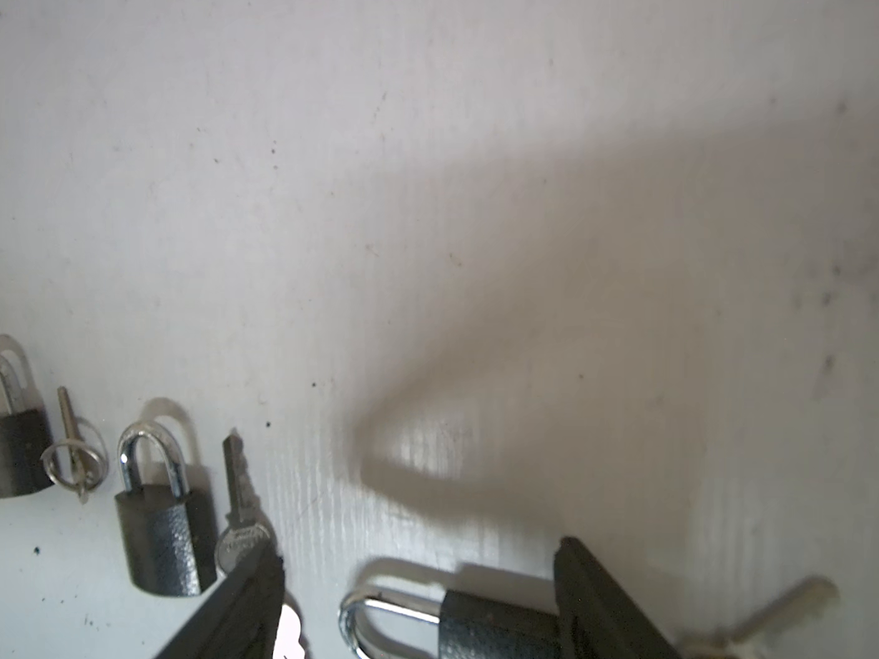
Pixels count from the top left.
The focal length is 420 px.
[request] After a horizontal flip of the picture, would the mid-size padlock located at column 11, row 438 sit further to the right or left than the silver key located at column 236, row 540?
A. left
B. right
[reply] B
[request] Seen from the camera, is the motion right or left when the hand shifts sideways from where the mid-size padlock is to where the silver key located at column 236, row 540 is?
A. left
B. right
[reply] B
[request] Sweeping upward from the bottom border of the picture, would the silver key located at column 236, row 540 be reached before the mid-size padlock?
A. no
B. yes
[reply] B
